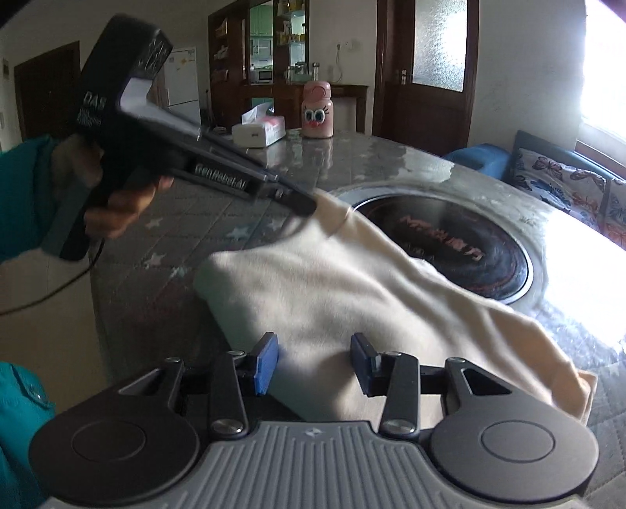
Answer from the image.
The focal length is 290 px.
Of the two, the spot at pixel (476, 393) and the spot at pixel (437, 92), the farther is the spot at pixel (437, 92).
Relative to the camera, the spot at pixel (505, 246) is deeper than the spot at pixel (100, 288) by seven centimetres.
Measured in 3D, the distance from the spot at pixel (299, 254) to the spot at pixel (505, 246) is twenty-seven centimetres.
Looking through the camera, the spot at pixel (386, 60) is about two hundred three centimetres away.
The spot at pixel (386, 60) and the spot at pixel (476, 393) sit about two hundred sixty-six centimetres from each other.
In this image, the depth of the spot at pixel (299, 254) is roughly nineteen centimetres.
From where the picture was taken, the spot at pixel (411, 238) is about thirty-two centimetres away.
